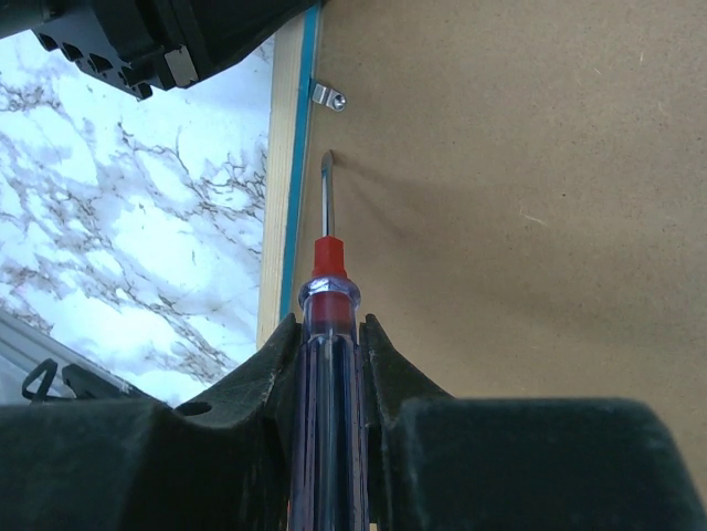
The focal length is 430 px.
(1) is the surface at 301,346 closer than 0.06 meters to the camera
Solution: No.
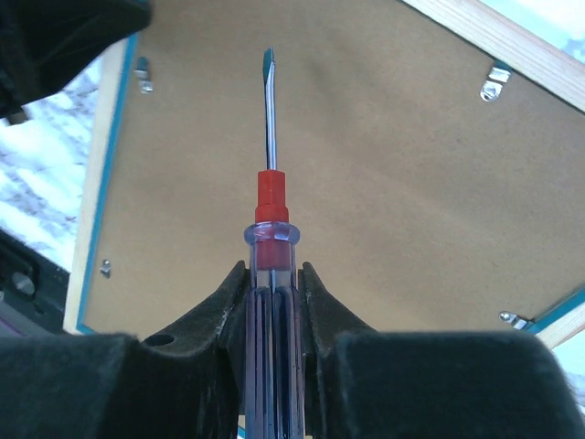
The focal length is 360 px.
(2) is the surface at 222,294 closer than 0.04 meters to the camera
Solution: No.
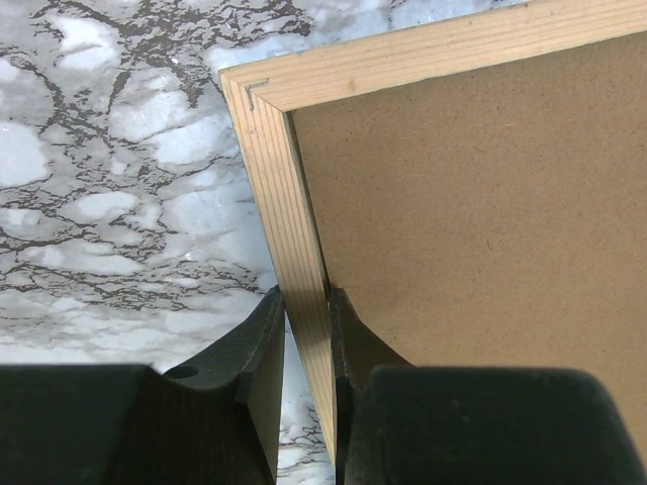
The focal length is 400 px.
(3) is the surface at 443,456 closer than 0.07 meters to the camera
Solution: Yes.
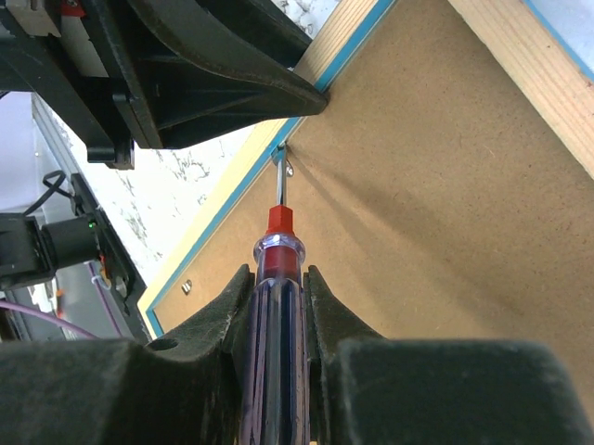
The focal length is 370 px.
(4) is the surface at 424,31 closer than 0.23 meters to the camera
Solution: Yes.
